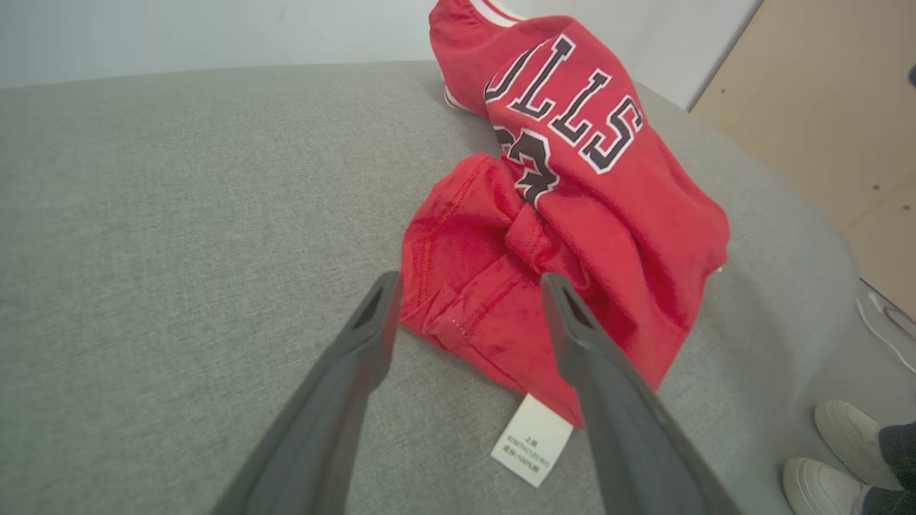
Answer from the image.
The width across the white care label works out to 2.7 cm.
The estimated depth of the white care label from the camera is 15.6 cm.
